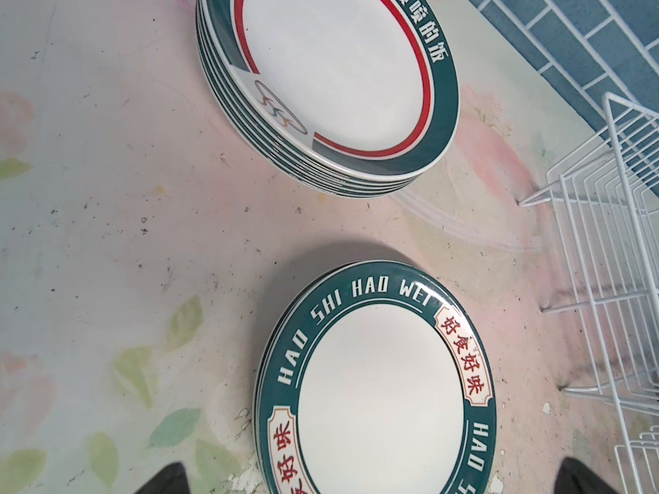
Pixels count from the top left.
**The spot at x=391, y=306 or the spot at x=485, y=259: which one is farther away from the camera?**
the spot at x=485, y=259

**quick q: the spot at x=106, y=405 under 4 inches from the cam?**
nope

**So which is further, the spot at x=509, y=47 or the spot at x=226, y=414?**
the spot at x=509, y=47

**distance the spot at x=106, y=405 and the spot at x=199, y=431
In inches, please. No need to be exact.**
2 inches

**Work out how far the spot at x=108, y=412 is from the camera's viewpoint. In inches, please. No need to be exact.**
8 inches

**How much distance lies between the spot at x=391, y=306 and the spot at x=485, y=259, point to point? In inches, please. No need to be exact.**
5 inches

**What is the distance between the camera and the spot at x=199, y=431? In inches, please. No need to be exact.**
9 inches

